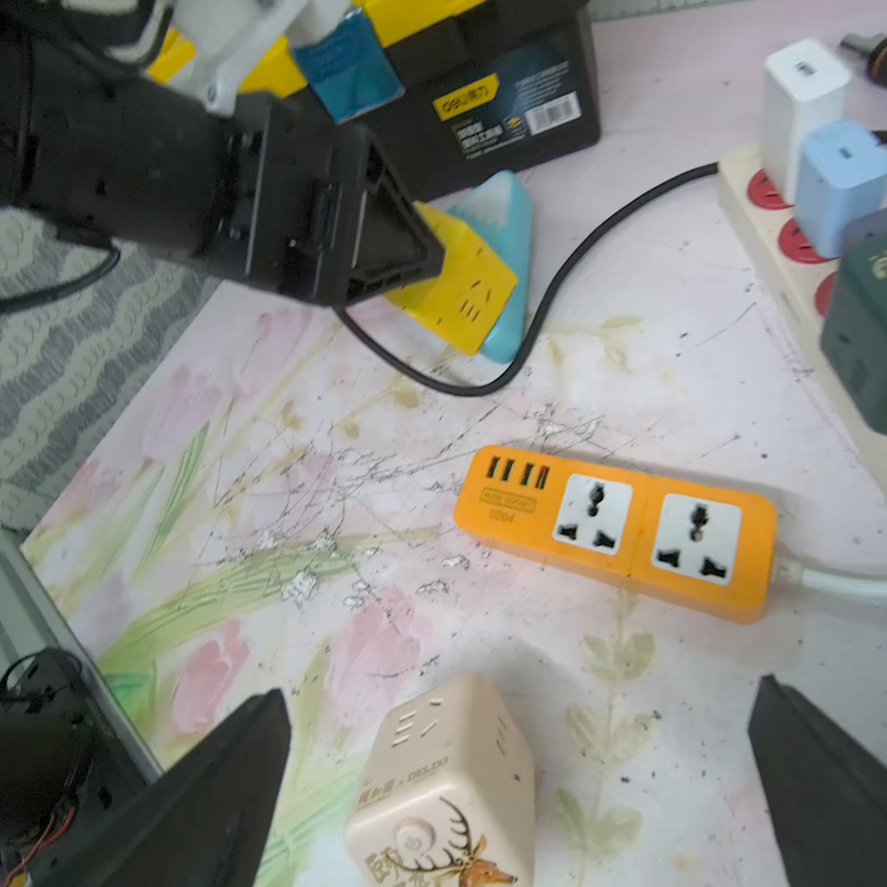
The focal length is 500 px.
> Toward the orange power strip, does the blue charger located at (841, 183) need to move up or down in the image?
down
> Horizontally in the image, is the white charger located at (801, 100) on the left or the right of the orange power strip?
right
> To get to the blue charger located at (841, 183) in this view, which way must the cream deer cube located at (447, 782) slide, left or right?
right
